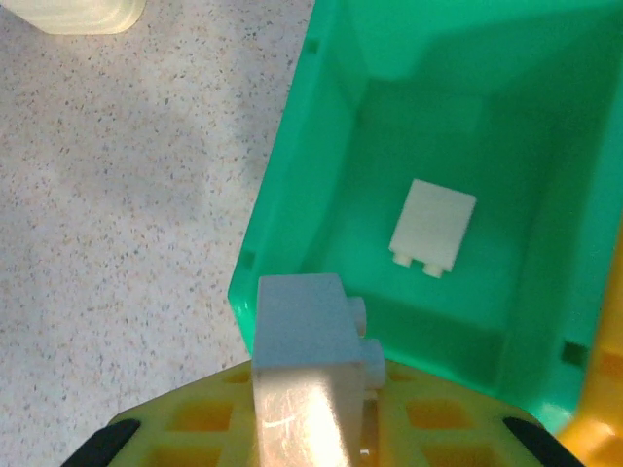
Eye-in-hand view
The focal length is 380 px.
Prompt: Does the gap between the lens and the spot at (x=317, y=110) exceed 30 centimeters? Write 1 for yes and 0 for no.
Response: 0

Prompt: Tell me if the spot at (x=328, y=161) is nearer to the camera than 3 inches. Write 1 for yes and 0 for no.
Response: 0

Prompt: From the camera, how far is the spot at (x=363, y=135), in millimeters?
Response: about 217 millimeters

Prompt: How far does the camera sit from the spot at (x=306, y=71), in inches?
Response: about 6 inches

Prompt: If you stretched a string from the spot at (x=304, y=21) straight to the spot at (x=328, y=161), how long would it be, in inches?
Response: about 5 inches

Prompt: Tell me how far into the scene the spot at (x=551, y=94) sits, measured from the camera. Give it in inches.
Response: about 7 inches

